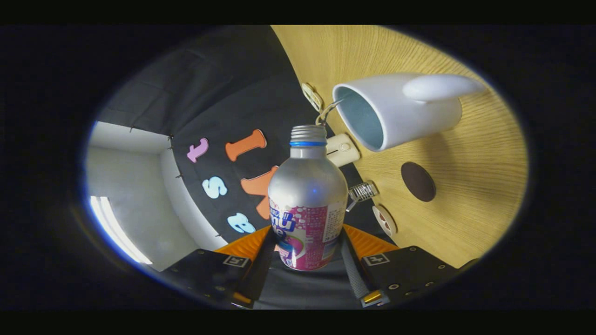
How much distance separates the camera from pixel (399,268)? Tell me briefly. Maybe 5.6 centimeters.
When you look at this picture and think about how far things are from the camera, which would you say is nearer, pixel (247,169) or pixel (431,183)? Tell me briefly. Going with pixel (431,183).
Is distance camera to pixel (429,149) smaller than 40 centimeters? Yes
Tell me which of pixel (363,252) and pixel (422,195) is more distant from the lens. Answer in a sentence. Pixel (422,195) is more distant.
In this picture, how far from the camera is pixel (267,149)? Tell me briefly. Looks like 87.6 centimeters.
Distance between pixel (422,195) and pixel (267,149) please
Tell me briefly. Best guess: 80.8 centimeters.
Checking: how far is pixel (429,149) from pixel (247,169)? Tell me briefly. 91.1 centimeters
